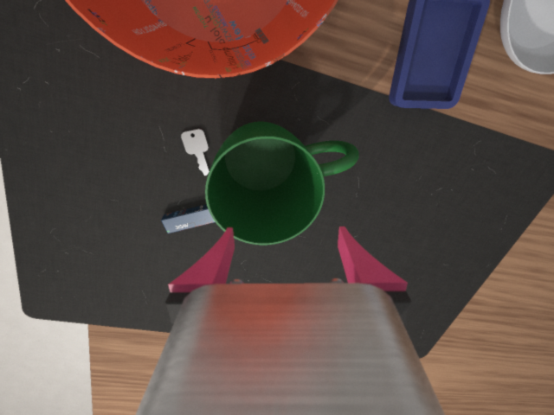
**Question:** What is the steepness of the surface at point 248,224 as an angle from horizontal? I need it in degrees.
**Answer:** 88 degrees

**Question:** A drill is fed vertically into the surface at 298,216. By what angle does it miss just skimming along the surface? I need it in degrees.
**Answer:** 2 degrees

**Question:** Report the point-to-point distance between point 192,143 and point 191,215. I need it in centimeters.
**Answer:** 7.4 cm

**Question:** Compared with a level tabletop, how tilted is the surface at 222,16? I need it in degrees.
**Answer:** 0 degrees

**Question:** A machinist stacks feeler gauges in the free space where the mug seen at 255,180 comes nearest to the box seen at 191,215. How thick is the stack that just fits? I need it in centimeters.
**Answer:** 2.5 cm

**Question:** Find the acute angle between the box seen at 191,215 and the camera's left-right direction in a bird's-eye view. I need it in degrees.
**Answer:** 12 degrees

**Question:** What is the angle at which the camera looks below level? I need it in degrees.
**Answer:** 62 degrees

